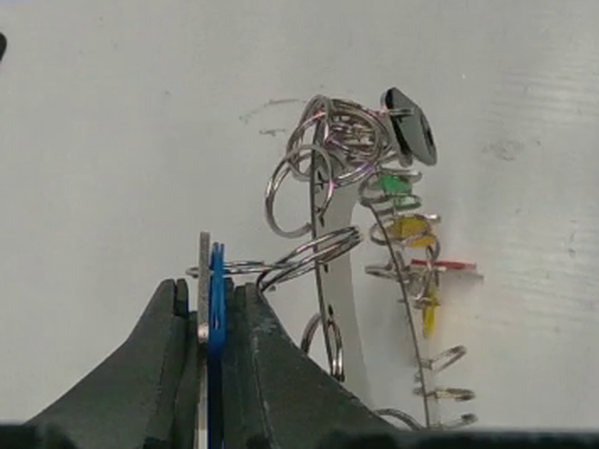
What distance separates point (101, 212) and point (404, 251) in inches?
6.91

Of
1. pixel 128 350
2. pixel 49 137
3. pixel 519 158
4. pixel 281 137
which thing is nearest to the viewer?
pixel 128 350

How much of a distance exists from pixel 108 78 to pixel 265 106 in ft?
0.34

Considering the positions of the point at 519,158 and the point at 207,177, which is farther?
the point at 207,177

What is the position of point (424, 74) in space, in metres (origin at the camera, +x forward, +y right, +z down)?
(0.371, 0.062, -0.075)

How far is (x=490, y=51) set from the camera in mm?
364

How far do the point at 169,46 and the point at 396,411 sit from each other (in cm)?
23.7

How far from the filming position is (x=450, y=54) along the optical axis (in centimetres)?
36.9

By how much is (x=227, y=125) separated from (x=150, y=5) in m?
0.10

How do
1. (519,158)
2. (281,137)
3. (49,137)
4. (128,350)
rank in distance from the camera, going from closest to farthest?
(128,350), (519,158), (281,137), (49,137)

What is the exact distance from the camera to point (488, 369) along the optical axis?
0.34 metres

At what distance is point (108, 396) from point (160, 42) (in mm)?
365

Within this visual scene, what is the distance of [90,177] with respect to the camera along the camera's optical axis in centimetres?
42.1

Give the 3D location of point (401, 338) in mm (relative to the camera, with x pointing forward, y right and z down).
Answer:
(354, 47, 54)

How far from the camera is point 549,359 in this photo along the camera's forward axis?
0.33 m

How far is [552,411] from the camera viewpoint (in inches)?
13.01

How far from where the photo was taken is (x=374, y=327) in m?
0.36

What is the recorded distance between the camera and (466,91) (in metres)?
0.36

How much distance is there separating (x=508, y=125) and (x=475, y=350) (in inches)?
4.21

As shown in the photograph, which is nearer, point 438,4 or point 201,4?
point 438,4

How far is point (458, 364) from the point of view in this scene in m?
0.34

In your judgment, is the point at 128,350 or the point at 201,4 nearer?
the point at 128,350

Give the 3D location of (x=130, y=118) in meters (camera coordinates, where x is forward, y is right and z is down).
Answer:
(0.419, -0.099, -0.062)
